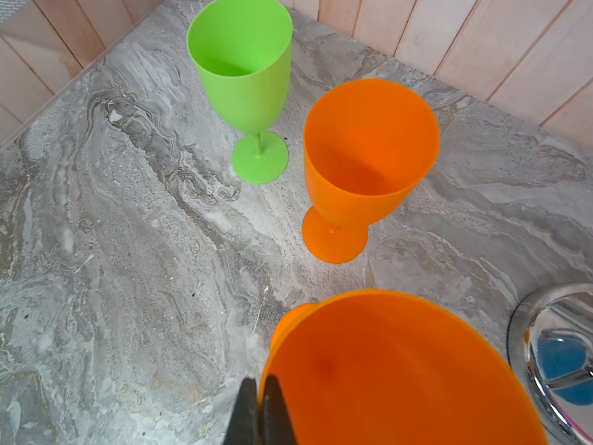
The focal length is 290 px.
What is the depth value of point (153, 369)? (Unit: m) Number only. 0.285
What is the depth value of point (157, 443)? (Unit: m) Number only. 0.263
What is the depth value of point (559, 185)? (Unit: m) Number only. 0.375
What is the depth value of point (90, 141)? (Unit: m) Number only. 0.376
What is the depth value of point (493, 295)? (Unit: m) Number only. 0.329
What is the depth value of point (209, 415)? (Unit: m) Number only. 0.275
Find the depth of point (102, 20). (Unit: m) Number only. 0.471
